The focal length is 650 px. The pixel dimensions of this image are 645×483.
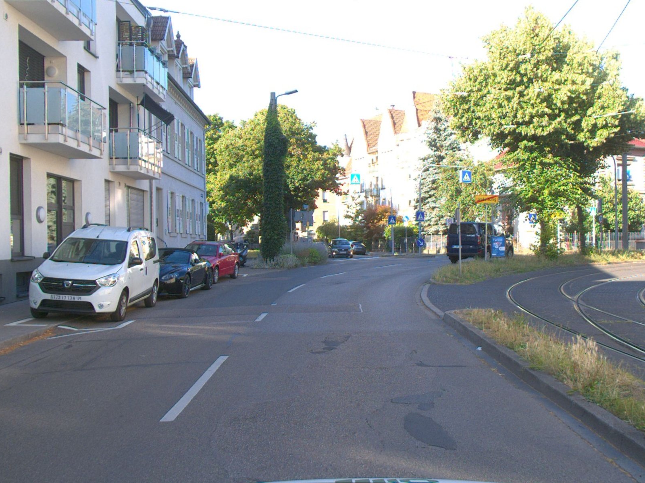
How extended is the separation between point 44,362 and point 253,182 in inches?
1782

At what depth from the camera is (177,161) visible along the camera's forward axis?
107 ft

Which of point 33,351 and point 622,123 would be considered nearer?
point 33,351

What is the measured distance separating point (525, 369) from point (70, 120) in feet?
42.7

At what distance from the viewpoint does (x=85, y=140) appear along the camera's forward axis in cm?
1898

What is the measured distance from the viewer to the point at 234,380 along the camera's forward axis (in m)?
7.53

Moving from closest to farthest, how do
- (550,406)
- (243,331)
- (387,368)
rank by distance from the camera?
(550,406), (387,368), (243,331)

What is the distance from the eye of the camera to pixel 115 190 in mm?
22874

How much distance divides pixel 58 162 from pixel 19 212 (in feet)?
7.08

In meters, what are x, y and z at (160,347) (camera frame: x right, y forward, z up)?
(-2.53, 10.32, -1.59)

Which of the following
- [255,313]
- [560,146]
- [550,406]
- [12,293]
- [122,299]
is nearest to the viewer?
[550,406]

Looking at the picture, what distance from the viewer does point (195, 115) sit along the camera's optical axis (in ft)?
122

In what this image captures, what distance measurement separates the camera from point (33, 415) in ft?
21.6

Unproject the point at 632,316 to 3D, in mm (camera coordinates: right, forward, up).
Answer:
(5761, 11871, -1326)

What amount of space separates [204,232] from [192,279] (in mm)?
21776

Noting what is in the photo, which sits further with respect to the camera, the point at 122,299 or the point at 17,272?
the point at 17,272

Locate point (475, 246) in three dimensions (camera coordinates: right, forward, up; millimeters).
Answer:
(7395, 31198, -247)

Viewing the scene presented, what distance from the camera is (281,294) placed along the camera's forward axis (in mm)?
18292

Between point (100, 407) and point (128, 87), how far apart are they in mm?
18383

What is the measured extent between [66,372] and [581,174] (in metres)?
31.7

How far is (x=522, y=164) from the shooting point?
31260 mm

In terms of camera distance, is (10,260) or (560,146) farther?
(560,146)

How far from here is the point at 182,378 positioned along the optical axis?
7.84 metres
